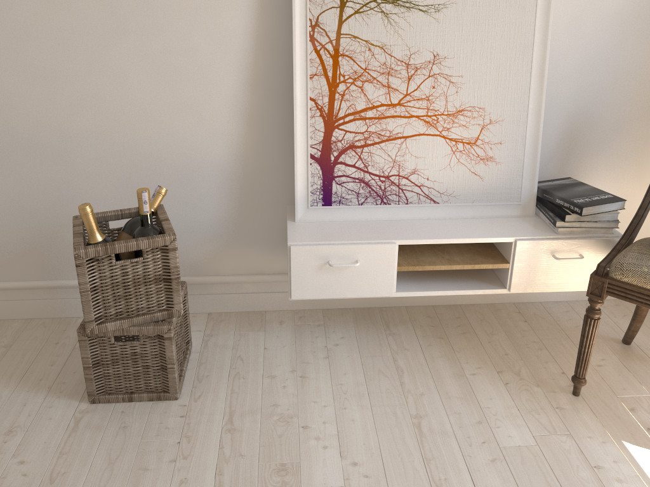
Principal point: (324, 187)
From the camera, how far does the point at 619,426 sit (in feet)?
5.41

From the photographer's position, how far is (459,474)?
148 cm

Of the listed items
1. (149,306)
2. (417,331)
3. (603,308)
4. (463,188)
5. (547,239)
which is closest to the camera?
(149,306)

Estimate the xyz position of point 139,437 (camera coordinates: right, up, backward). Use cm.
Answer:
(-53, -71, -160)

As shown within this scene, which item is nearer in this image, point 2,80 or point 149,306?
point 149,306

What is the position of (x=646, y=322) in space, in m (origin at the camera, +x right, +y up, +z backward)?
(1.24, -0.52, -2.17)

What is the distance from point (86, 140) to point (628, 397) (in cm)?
198

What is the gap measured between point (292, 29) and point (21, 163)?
1.06 m

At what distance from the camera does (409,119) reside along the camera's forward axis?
1894mm

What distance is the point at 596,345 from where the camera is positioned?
6.63ft

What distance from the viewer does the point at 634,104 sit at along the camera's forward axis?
206 centimetres

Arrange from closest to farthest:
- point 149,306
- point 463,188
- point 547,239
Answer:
point 149,306
point 547,239
point 463,188

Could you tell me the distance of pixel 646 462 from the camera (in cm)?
152

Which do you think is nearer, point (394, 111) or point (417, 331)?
point (394, 111)

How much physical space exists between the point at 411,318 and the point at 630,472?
0.87 meters

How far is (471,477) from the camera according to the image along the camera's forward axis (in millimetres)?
1473

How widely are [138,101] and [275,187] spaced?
1.85 ft

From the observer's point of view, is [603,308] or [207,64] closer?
[207,64]

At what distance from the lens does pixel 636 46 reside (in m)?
1.98

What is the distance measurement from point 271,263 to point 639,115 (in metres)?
1.48

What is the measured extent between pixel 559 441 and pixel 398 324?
0.70m

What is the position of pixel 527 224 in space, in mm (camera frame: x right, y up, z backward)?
(698, -130, -1933)

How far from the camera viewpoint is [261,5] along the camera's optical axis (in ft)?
6.05
